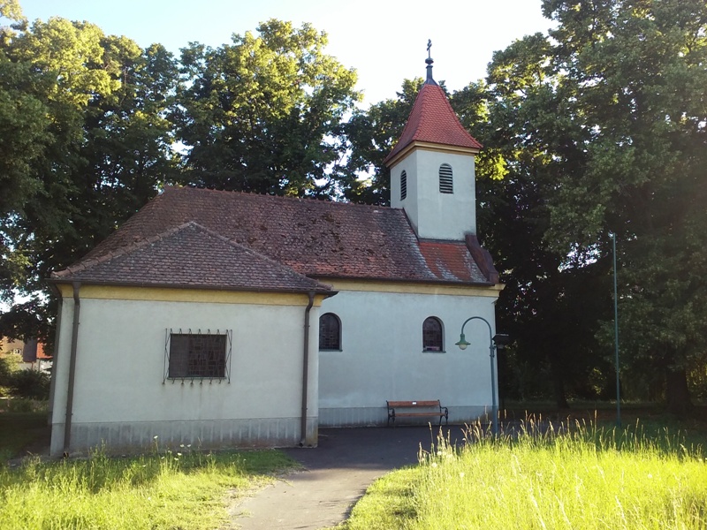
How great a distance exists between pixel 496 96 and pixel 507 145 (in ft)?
13.7

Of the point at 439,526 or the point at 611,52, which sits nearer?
the point at 439,526

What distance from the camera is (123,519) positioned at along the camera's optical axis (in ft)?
22.4

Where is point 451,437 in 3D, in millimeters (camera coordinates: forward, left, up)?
(15938, -2641, -4673)

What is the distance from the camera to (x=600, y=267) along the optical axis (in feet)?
84.3

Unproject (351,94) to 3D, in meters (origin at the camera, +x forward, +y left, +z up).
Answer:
(30.95, 0.12, 8.98)

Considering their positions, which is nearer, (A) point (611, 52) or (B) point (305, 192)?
(A) point (611, 52)

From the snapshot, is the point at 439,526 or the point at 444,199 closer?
the point at 439,526

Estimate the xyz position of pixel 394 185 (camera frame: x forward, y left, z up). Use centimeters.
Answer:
(2538, -177, 344)

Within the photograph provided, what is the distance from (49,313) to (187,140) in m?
9.77

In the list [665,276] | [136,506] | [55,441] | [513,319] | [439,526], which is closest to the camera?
[439,526]

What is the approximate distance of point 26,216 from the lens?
17.3 meters

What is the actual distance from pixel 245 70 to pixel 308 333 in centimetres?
1825

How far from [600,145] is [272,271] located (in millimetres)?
12316

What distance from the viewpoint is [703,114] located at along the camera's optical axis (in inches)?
738

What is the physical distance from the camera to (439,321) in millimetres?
20859

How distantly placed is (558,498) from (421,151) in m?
18.3

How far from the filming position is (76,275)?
43.8 ft

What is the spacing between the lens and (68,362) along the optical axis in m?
13.1

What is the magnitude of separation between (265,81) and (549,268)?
54.2 feet

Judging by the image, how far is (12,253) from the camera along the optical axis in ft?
59.1

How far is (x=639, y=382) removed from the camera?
33.2m

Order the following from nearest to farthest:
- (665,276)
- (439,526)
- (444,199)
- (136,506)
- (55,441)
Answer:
(439,526) → (136,506) → (55,441) → (665,276) → (444,199)
